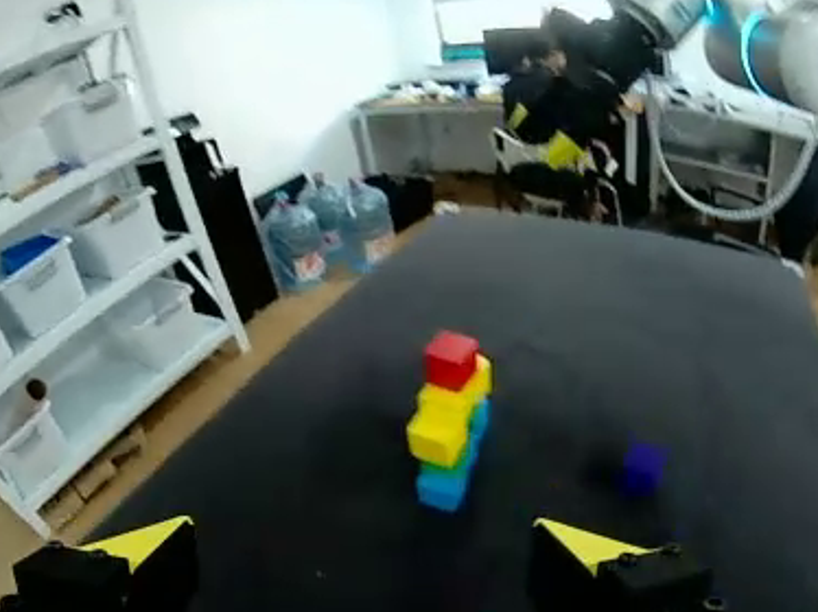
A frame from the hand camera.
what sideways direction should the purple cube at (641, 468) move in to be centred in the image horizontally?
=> left
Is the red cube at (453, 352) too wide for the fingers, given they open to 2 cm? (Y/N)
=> Y
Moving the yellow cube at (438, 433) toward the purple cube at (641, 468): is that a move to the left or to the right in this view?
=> right
